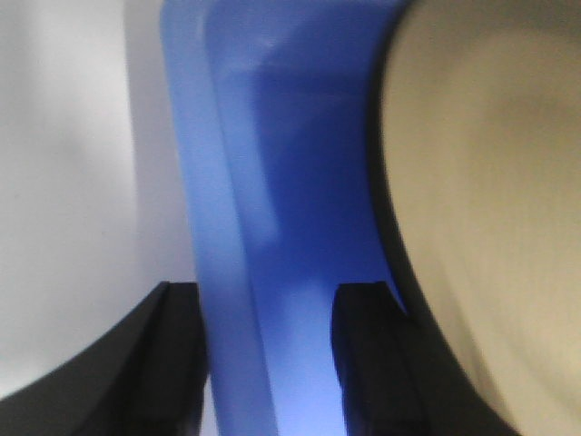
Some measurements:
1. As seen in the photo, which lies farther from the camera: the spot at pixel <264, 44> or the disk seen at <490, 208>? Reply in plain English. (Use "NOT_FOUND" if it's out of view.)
The spot at pixel <264, 44> is more distant.
